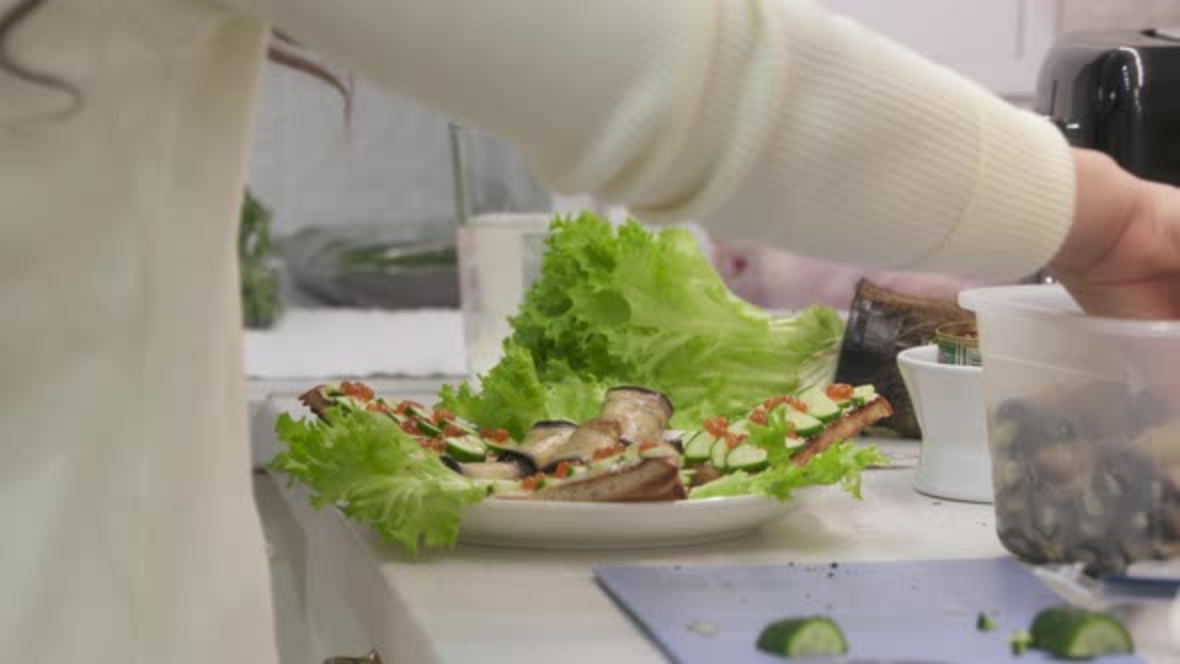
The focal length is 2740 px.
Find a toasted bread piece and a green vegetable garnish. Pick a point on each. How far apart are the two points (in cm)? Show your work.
Toasted bread piece: pixel (623, 485), depth ≈ 158.7 cm
Green vegetable garnish: pixel (645, 331), depth ≈ 198.9 cm
Offset across the image ≈ 9.2 cm
Depth offset = 198.9 - 158.7 = 40.2 cm
Distance = √(offset across the image² + depth offset²) = √(9.2² + 40.2²) = 41.2 cm
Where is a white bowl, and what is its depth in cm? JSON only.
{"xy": [949, 427], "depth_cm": 177.4}
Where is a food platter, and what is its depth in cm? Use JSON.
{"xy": [619, 521], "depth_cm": 159.2}
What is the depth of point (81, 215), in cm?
130.0
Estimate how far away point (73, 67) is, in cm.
126.1
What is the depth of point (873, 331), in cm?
196.7
